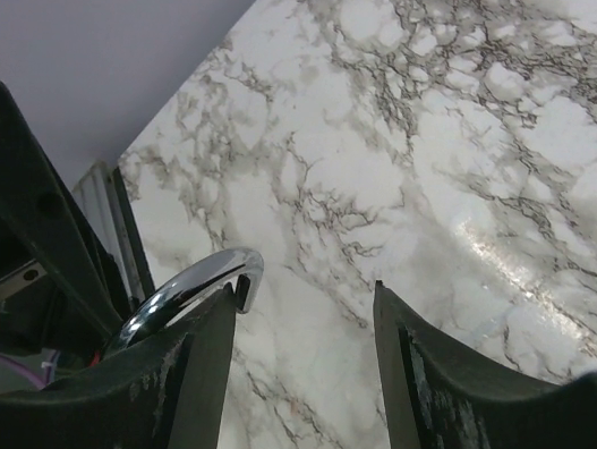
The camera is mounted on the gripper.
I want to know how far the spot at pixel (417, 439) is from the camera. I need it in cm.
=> 8.1 centimeters
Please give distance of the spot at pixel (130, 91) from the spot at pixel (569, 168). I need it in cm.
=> 56.6 centimeters
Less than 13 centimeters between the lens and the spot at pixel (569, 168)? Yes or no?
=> no
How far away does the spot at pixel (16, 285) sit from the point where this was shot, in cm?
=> 19.8 centimeters
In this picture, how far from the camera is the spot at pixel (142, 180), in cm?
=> 59.2 centimeters
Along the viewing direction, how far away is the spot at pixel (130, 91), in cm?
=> 63.9 centimeters
